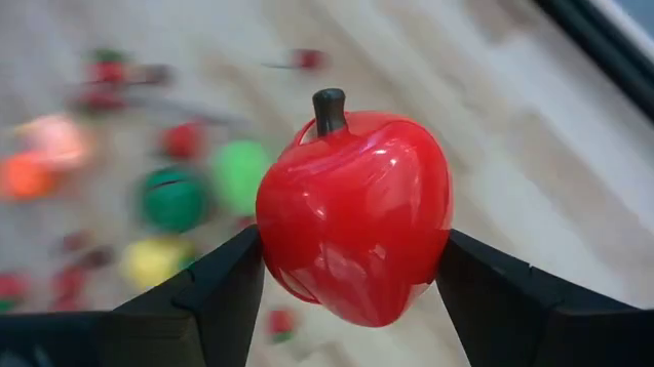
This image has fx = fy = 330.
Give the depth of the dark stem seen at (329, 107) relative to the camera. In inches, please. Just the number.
3.5
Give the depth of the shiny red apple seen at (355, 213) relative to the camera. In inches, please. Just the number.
3.2
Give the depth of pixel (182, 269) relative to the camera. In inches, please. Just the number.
12.3
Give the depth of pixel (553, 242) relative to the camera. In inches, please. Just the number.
10.8
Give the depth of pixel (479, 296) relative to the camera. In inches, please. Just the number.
3.1
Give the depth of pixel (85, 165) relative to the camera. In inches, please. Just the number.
14.5
